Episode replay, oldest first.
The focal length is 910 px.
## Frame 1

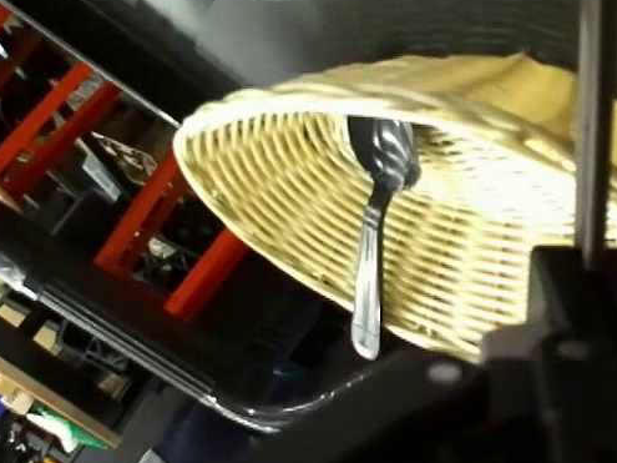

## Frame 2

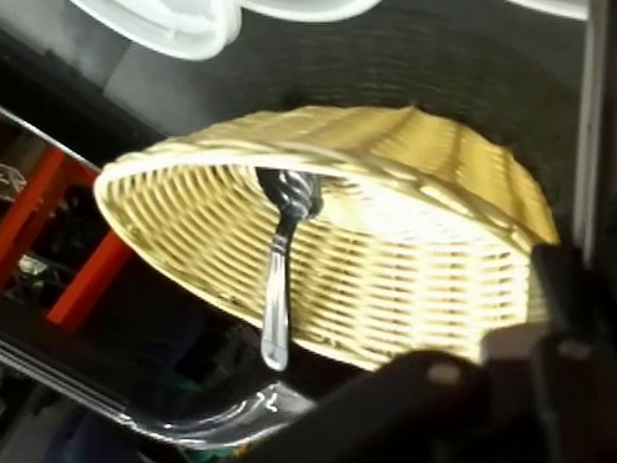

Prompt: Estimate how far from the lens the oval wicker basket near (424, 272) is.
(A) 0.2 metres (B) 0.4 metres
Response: (B)

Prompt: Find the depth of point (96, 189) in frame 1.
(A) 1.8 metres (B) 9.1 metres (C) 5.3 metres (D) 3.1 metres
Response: (D)

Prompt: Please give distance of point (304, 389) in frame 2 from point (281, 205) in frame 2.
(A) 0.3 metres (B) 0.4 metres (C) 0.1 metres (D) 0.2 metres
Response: (C)

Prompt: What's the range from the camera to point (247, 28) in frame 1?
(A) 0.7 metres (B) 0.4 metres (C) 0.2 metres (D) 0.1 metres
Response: (B)

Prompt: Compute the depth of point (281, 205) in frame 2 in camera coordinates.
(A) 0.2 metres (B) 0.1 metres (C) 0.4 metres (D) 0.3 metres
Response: (C)

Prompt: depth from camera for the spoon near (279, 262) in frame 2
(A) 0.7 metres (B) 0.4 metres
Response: (B)

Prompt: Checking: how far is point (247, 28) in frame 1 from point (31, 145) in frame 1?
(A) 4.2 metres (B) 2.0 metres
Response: (B)

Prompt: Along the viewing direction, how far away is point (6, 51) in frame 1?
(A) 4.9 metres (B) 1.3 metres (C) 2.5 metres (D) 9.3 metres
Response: (C)

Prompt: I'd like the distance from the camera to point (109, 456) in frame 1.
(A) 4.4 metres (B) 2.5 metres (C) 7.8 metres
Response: (B)

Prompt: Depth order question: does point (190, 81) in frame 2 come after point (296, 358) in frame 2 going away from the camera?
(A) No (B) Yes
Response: (A)

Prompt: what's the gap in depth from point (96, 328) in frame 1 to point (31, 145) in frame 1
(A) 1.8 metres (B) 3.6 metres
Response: (A)

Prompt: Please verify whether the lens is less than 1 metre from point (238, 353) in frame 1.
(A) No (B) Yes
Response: (B)

